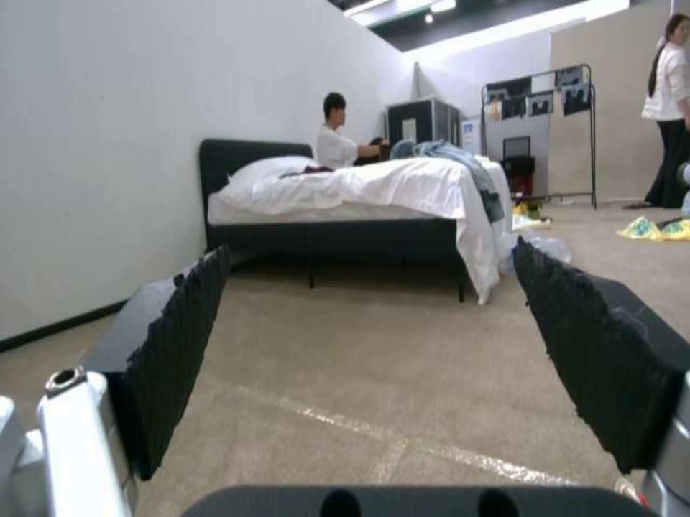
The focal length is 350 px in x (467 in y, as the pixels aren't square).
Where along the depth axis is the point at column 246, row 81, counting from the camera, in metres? It's about 3.183 metres away.
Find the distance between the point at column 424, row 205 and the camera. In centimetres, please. Looks like 184.7 centimetres.
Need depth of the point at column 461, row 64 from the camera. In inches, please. Its depth is about 254.5 inches.
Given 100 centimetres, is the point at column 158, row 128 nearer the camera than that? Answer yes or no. no
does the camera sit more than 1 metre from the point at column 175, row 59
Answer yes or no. yes
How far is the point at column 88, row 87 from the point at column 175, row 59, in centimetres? About 65.6 centimetres.
